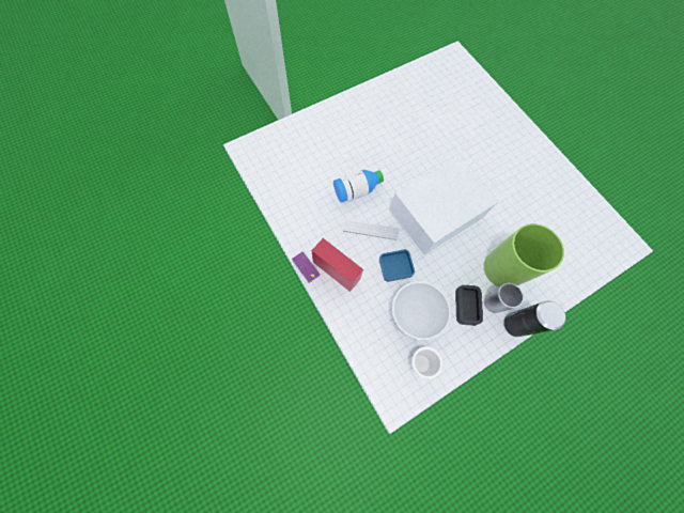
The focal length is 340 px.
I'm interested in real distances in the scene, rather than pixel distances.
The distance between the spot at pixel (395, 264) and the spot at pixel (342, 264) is 14.7 cm.
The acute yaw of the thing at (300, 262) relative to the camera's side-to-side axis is 53 deg.
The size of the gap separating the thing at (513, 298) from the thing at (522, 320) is 1.0 cm.
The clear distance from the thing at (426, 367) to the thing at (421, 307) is 1.3 cm.
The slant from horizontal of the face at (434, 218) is 0 deg.
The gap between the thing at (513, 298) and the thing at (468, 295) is 1.1 cm.
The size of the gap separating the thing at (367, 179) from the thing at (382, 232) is 4.1 cm.
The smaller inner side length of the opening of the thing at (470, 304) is 3.5 cm.
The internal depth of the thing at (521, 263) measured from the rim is 13.8 cm.
